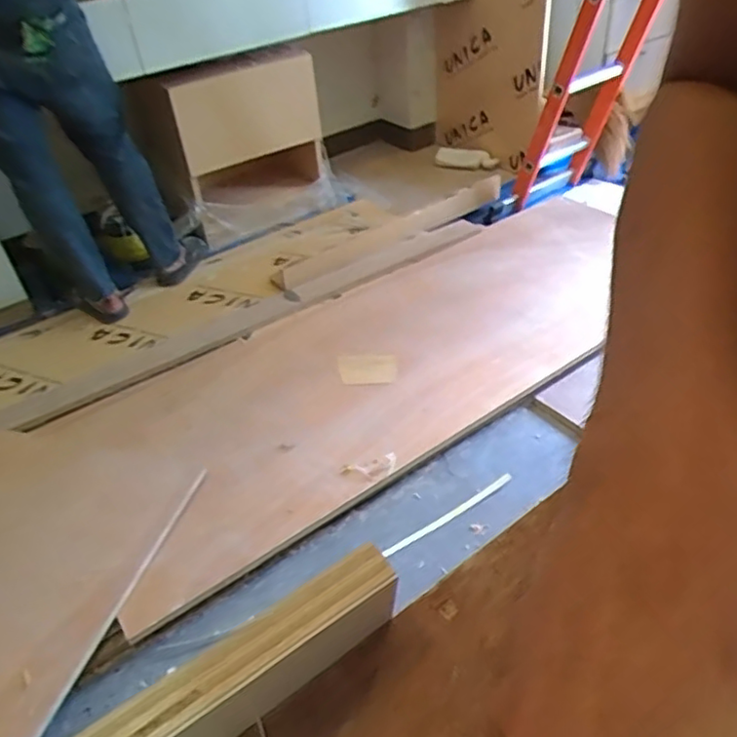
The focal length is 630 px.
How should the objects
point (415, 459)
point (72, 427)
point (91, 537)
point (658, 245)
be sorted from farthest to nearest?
point (72, 427)
point (415, 459)
point (91, 537)
point (658, 245)

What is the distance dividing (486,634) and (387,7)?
2309 mm

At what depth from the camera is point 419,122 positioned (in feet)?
7.937

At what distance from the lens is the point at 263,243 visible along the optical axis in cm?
196.0

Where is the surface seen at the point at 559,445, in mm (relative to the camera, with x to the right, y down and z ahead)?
(399, 160, 1311)

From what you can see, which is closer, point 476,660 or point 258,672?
point 258,672

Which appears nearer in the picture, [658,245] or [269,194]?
[658,245]

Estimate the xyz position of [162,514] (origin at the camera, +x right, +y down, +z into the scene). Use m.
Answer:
(-0.386, 0.273, 1.173)

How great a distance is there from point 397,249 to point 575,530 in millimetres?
1690

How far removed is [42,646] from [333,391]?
71.4 cm

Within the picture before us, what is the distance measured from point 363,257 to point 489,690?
1605 mm

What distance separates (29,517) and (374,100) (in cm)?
185.6

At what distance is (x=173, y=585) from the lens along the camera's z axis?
41.42 inches

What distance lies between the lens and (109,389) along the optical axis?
146.7 centimetres

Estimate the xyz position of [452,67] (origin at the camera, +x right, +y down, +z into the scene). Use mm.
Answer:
(315, -1125, 2343)

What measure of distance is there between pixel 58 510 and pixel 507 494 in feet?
2.759

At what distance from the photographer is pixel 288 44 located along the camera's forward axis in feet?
6.417

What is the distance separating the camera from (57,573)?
1.068 meters

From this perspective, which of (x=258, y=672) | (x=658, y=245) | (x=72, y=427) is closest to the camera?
(x=258, y=672)

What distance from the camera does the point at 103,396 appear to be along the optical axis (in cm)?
146.1

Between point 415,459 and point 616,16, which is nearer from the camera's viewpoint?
point 415,459

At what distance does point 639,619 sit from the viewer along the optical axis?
6.36 inches

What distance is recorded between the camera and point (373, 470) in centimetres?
121.7
